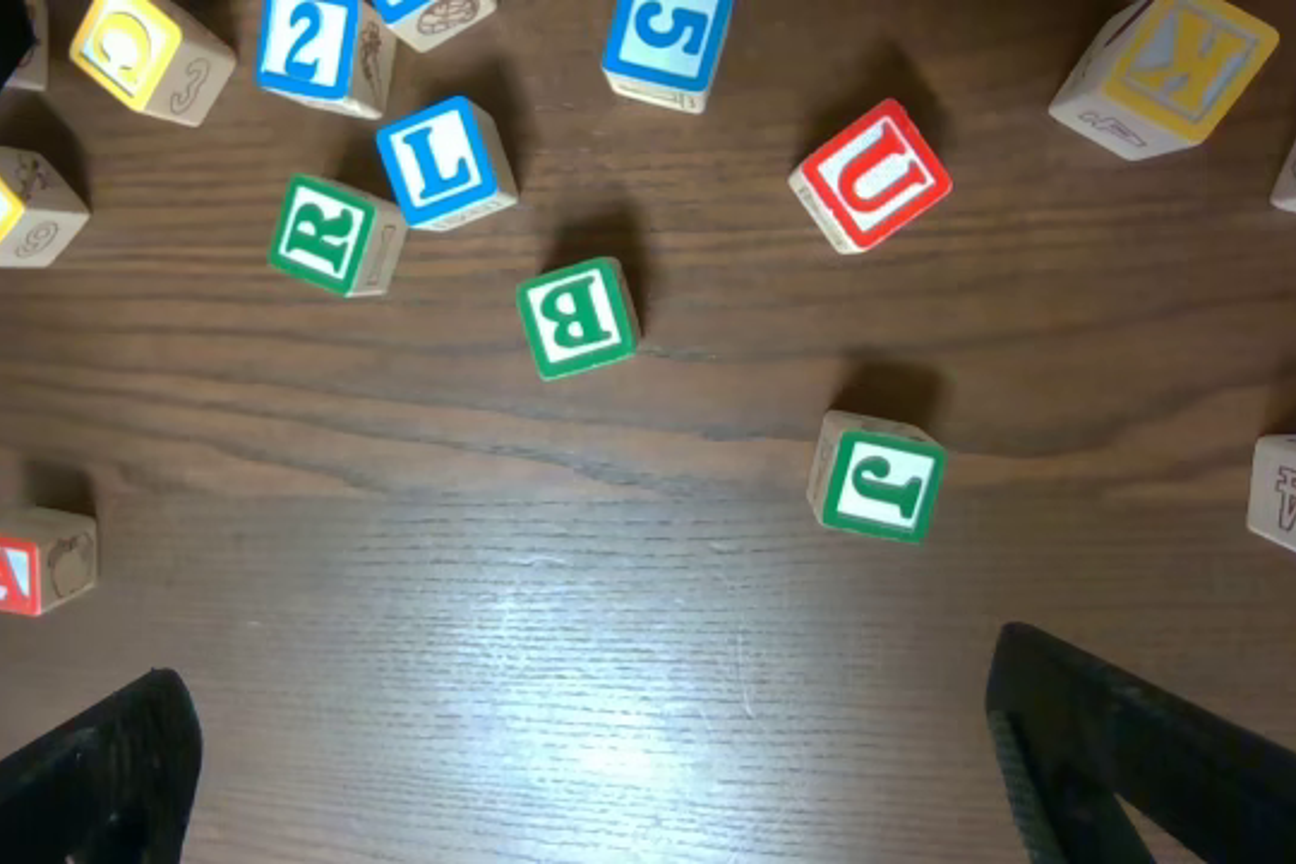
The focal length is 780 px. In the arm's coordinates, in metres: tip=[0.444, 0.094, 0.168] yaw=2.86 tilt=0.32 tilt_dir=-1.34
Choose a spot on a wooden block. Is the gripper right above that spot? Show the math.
Wooden block: pixel (32, 553)
Spot straight below the gripper: (650, 455)
Error right in the picture ≈ -0.220 m
Error up in the picture ≈ -0.039 m
Picture right, in the arm's axes = (cos(yaw), sin(yaw)) = (cos(2.86), sin(2.86)) = (-0.961, 0.278)
Picture up, in the arm's axes = (-sin(yaw), cos(yaw)) = (-0.278, -0.961)
Move = error right · picture right + error up · picture up = -0.220 · (-0.961, 0.278) + (-0.039) · (-0.278, -0.961) = (0.222, -0.024) m
Target = tip + move = (0.444, 0.094) + (0.222, -0.024) = (0.666, 0.070) m
Length of the move = √(0.222² + (-0.024)²) = 0.223 m
Lined up (within 0.02 m)? 0.223 ≥ 0.02, so no
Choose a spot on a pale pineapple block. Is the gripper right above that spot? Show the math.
Pale pineapple block: pixel (10, 217)
Spot straight below the gripper: (650, 455)
Error right in the picture ≈ -0.208 m
Error up in the picture ≈ 0.078 m
Picture right, in the arm's axes = (cos(yaw), sin(yaw)) = (cos(2.86), sin(2.86)) = (-0.961, 0.278)
Picture up, in the arm's axes = (-sin(yaw), cos(yaw)) = (-0.278, -0.961)
Move = error right · picture right + error up · picture up = -0.208 · (-0.961, 0.278) + 0.078 · (-0.278, -0.961) = (0.178, -0.133) m
Target = tip + move = (0.444, 0.094) + (0.178, -0.133) = (0.622, -0.039) m
Length of the move = √(0.178² + (-0.133)²) = 0.222 m
Lined up (within 0.02 m)? 0.222 ≥ 0.02, so no
